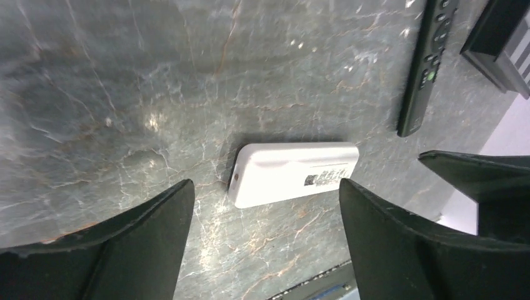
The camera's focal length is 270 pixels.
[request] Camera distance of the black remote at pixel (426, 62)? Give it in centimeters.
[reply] 26.0cm
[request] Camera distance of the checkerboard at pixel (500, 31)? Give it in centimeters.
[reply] 29.6cm
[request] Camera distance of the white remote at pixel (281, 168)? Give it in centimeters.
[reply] 19.4cm
